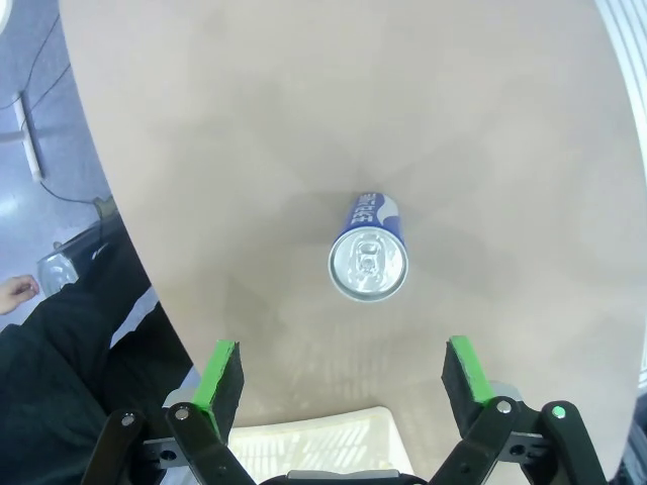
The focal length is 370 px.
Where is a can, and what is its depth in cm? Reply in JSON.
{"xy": [367, 260], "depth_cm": 23.8}
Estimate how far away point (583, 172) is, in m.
0.303
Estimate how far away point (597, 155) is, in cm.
29.4
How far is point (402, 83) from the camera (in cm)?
31.0
